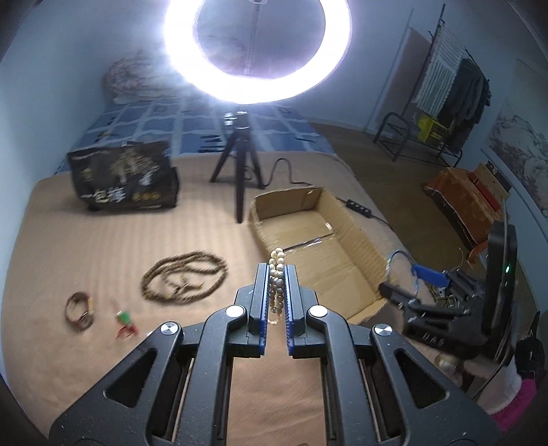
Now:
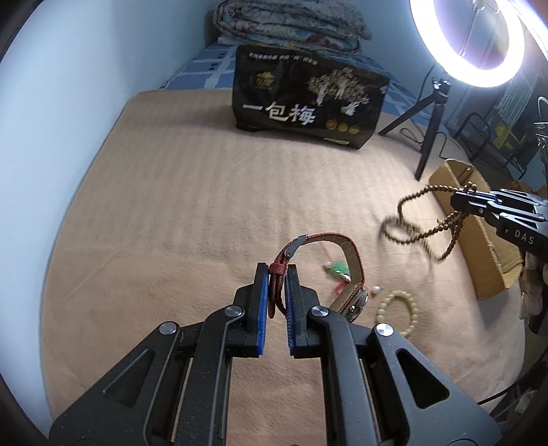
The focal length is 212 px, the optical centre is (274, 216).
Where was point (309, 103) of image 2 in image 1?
[117, 184]
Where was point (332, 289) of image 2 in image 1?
[119, 331]
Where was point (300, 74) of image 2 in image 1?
[104, 163]
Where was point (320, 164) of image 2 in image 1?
[130, 232]
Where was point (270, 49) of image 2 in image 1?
[82, 152]
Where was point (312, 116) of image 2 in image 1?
[123, 193]
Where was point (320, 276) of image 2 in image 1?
[113, 321]
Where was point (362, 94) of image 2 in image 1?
[151, 163]
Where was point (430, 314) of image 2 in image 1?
hidden
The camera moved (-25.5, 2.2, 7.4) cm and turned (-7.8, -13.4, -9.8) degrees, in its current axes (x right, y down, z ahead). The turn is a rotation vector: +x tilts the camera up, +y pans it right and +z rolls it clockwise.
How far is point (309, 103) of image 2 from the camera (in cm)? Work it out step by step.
Match in image 1: (117, 184)
Lens distortion: too large to triangulate
Depth ≈ 28.9 cm
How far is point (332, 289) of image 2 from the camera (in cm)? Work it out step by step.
Match in image 1: (119, 331)
Lens distortion: too large to triangulate
Depth ≈ 21.0 cm
